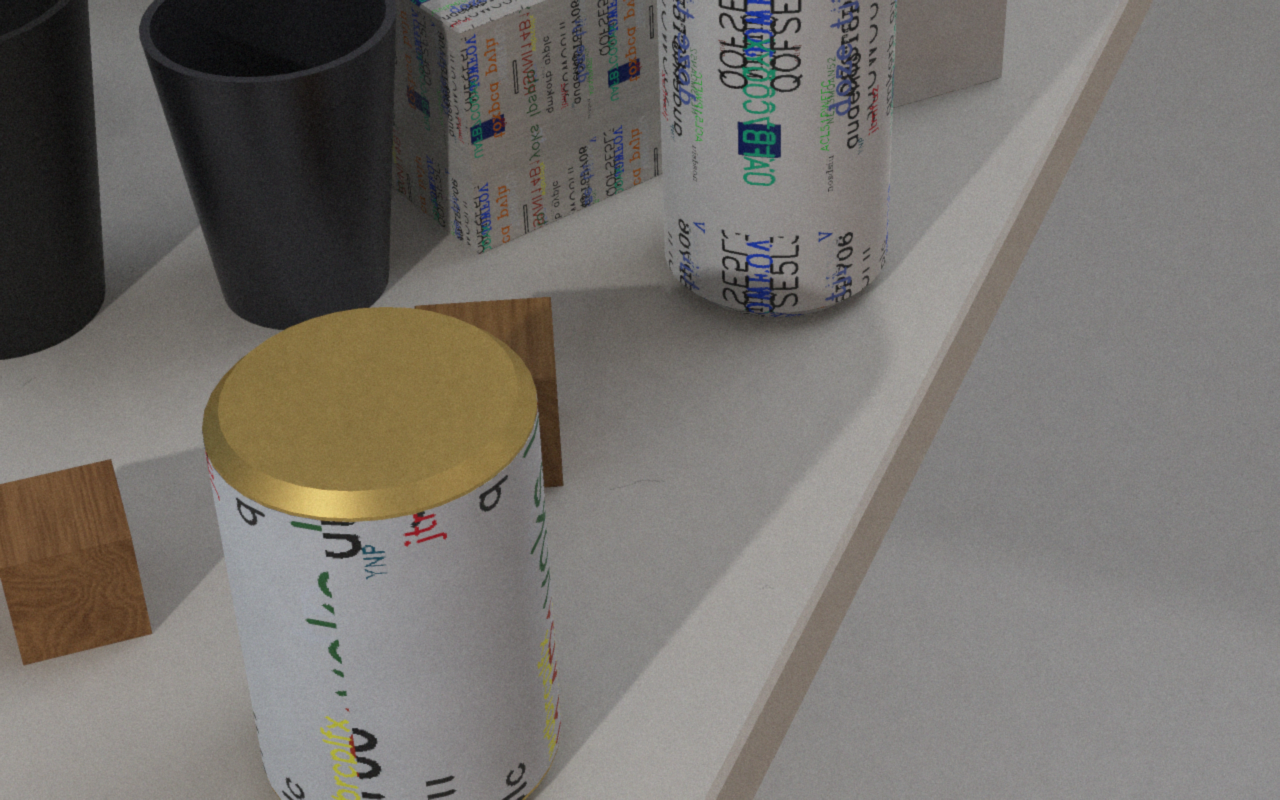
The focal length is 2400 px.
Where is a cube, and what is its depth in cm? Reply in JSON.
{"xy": [69, 563], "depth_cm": 60.8}
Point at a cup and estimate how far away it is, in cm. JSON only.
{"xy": [283, 145], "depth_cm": 68.5}
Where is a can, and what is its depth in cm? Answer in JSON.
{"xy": [389, 558], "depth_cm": 50.9}
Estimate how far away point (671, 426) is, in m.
0.692
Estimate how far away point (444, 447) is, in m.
0.513
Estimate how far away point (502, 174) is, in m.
0.753
